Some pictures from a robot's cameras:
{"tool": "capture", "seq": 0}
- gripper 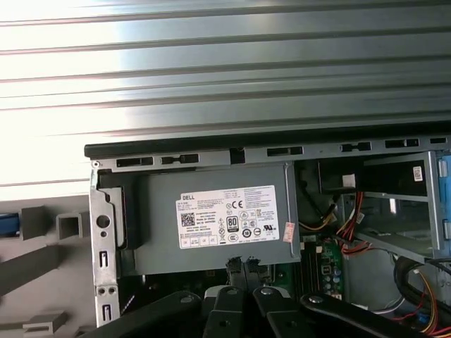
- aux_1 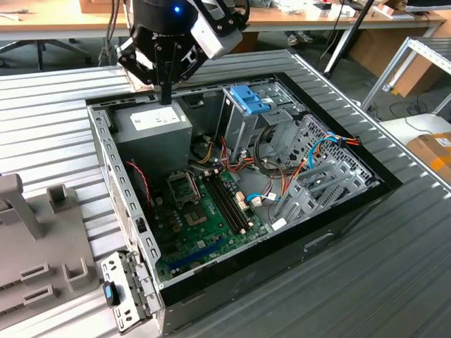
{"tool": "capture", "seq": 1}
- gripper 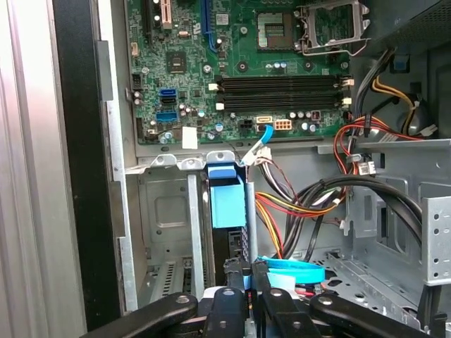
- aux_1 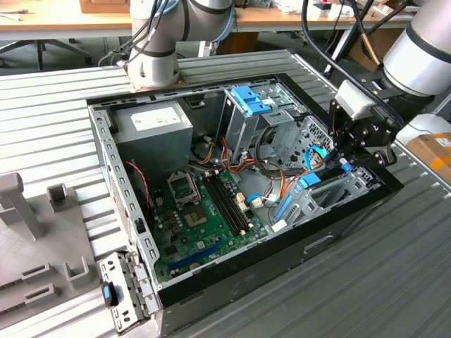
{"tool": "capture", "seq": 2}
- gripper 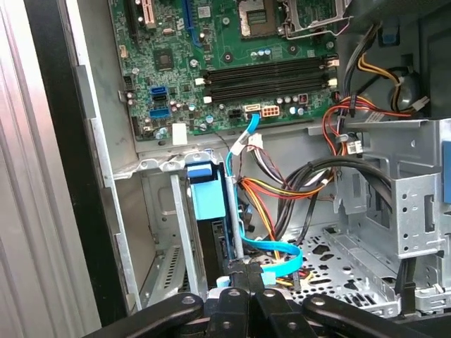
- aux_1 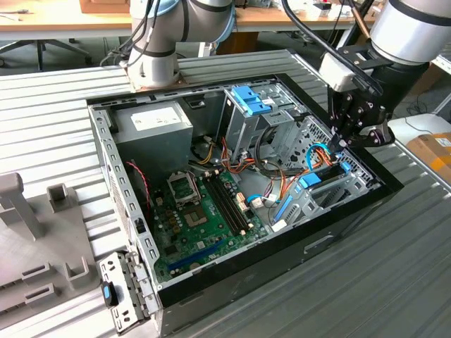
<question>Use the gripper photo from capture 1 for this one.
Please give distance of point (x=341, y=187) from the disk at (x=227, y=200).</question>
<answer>Close to 17.3 cm.</answer>
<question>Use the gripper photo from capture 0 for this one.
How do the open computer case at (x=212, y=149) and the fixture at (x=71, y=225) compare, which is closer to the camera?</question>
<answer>Closer: the open computer case</answer>
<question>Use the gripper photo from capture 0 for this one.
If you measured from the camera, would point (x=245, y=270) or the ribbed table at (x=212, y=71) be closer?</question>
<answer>The closer one is point (x=245, y=270).</answer>
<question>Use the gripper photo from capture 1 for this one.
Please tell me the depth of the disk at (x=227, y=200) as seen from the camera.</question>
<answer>The disk at (x=227, y=200) sits about 17.5 cm away.</answer>
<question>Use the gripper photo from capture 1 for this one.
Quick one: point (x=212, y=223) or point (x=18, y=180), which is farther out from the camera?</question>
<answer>Point (x=18, y=180) is the farther one.</answer>
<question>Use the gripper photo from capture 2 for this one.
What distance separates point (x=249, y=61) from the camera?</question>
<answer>About 31.8 cm.</answer>
